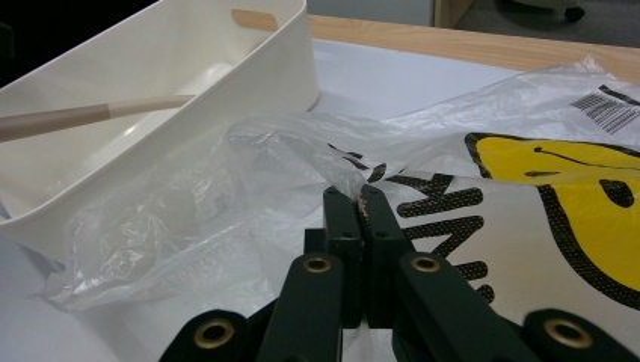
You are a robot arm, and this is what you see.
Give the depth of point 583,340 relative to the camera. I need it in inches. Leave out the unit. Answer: 2.1
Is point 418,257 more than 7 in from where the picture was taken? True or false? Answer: false
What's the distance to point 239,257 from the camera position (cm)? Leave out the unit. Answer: 22.3
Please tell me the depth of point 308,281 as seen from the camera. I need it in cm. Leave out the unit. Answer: 6.5
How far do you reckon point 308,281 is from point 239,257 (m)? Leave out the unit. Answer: 0.170
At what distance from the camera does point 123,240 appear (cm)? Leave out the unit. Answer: 20.2
